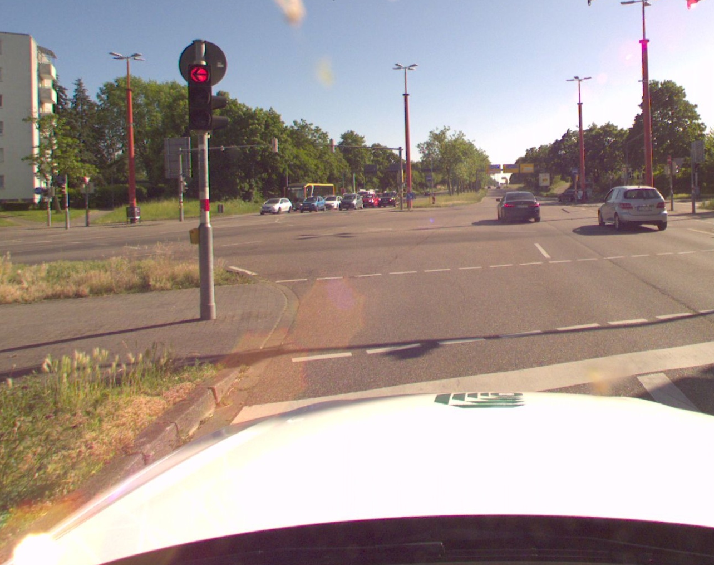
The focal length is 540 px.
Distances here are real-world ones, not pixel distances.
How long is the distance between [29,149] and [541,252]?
2571 inches

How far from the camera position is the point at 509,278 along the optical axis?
30.5 ft

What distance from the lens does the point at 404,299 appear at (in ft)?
26.4

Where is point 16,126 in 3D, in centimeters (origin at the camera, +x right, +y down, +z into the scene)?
(-3454, -1655, 6324)

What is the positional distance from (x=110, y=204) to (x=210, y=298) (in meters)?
60.8

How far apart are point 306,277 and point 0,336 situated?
15.1 ft

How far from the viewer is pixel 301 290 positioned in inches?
375

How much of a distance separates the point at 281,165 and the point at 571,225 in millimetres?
59727

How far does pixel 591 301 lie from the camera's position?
277 inches

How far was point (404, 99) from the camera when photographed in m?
46.4

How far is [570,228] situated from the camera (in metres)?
19.3

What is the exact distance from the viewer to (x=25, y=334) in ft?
25.1

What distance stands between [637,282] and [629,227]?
40.5 ft

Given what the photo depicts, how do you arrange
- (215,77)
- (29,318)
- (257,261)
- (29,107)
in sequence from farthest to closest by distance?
(29,107) > (257,261) > (29,318) > (215,77)

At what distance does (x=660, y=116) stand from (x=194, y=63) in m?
62.8

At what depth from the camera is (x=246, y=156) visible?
214 ft

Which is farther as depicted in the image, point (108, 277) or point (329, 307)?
point (108, 277)

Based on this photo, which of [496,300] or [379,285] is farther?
[379,285]

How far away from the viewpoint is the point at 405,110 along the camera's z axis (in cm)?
4656

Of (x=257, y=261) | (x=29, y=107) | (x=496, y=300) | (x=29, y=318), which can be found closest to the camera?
(x=496, y=300)

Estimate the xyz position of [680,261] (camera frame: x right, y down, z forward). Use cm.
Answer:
(669, -33, 1021)

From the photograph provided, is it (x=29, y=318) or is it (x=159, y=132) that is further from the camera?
(x=159, y=132)

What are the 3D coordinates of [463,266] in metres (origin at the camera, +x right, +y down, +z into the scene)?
(2.23, -0.31, 11.06)
